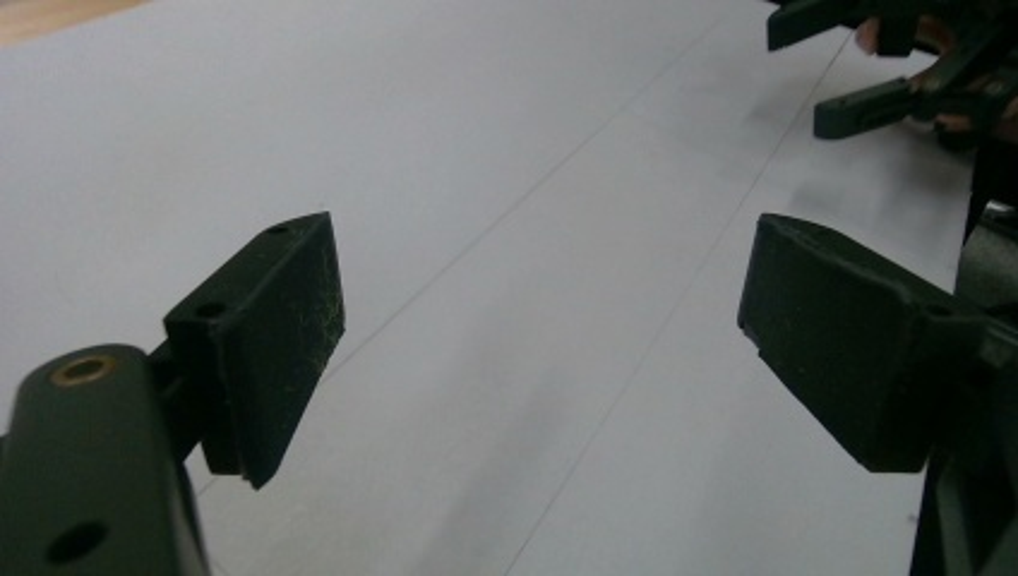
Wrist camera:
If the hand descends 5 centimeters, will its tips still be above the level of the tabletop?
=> Yes.
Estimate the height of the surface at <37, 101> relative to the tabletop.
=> About 0.0 centimeters.
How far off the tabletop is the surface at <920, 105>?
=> About 5.9 centimeters.
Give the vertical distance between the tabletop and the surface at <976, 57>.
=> About 7.9 centimeters.
